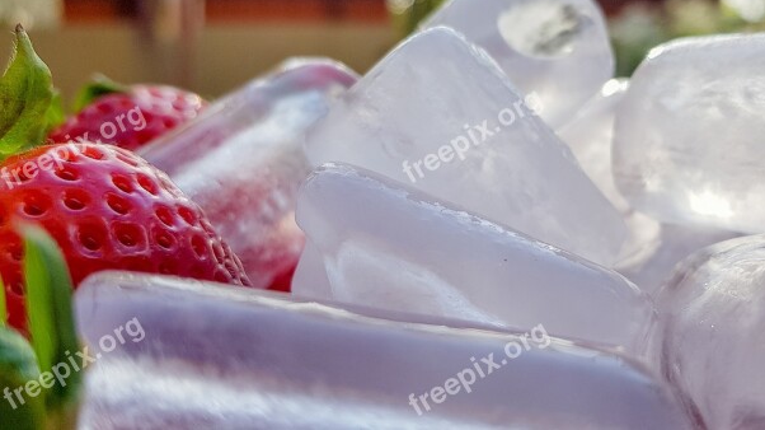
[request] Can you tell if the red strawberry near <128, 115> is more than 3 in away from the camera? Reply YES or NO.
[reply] YES.
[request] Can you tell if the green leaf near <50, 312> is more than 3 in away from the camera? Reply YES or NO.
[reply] YES.
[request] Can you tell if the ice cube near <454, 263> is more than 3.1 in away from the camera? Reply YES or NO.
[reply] YES.
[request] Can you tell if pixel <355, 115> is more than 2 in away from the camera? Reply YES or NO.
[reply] YES.
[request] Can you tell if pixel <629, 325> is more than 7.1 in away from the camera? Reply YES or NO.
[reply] NO.
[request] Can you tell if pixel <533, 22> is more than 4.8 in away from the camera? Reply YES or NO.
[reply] YES.
